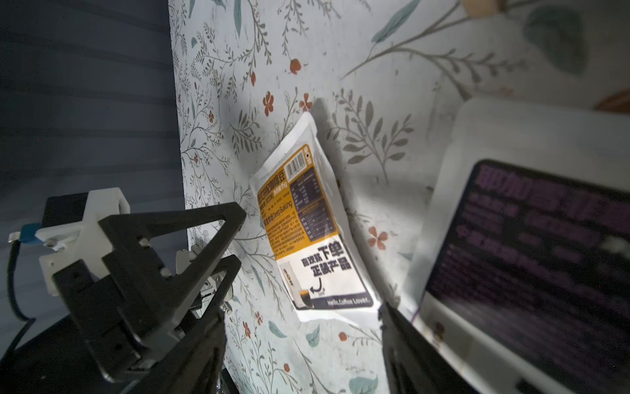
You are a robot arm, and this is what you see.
Measured from the fingertips, the purple-labelled pouch at (528, 255) is 8.0 cm away.
